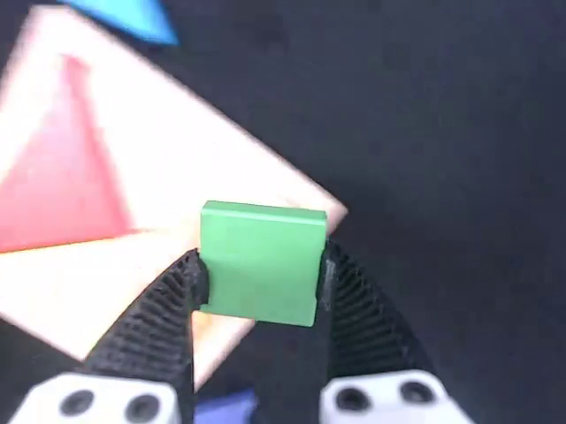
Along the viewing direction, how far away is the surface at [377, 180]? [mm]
170
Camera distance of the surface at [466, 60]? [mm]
158
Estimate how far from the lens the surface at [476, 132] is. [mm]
166
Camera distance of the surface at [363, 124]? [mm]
163
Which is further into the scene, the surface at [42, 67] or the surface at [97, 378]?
surface at [42, 67]
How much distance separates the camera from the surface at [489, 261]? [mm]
182
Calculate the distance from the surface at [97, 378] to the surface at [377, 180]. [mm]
127
